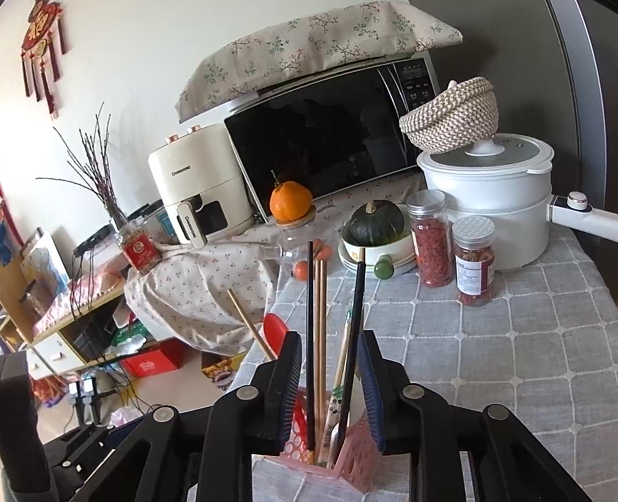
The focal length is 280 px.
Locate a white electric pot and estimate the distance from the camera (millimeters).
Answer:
[498, 202], 308 millimeters

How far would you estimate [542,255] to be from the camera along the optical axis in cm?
35.2

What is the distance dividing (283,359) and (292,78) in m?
0.53

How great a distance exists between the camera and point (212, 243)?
2.214ft

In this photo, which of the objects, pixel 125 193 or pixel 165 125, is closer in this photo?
pixel 165 125

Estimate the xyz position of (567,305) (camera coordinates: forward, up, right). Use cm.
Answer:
(26.0, -6.9, 35.5)

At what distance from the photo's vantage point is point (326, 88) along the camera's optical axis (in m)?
0.49

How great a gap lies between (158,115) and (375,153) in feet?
2.34

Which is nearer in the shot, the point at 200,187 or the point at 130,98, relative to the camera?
the point at 200,187

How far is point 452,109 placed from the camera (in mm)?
320

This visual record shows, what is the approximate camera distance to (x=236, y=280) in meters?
0.67

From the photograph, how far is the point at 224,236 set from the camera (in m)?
0.68

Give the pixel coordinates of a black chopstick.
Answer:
(354, 335)

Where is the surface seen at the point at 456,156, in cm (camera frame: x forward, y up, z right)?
(37.4, 14.9, 22.3)

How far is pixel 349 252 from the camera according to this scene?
495mm

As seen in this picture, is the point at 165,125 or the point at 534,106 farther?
the point at 165,125

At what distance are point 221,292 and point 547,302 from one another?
67.9 centimetres

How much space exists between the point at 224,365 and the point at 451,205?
678 millimetres

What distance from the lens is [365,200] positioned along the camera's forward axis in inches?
24.58
